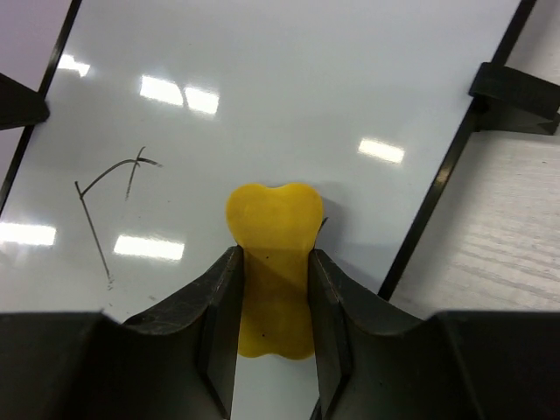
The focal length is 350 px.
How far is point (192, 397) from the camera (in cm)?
6.8
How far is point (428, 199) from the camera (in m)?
0.144
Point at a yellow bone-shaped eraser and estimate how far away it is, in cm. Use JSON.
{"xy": [275, 222], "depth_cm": 13.9}
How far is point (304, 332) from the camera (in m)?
0.143
